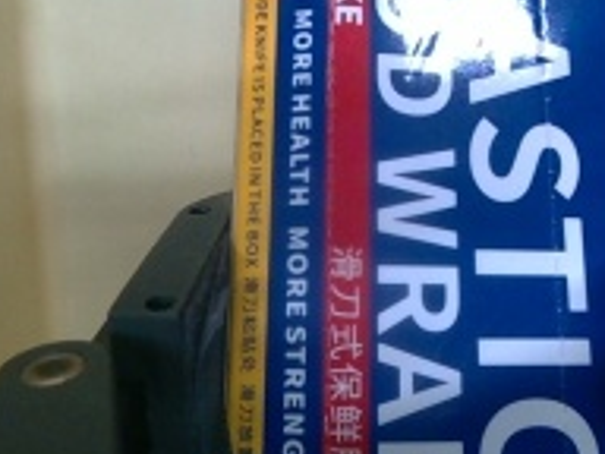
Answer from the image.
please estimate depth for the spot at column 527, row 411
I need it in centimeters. Around 8 centimeters.
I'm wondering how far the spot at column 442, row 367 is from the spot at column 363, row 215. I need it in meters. Somewhere around 0.02 meters.
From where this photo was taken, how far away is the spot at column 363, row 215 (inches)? Roughly 3 inches.
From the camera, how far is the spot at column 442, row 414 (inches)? It's roughly 3 inches from the lens.
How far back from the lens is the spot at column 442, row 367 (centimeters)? Somewhere near 8 centimeters.
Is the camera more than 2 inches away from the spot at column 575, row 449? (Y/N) Y.
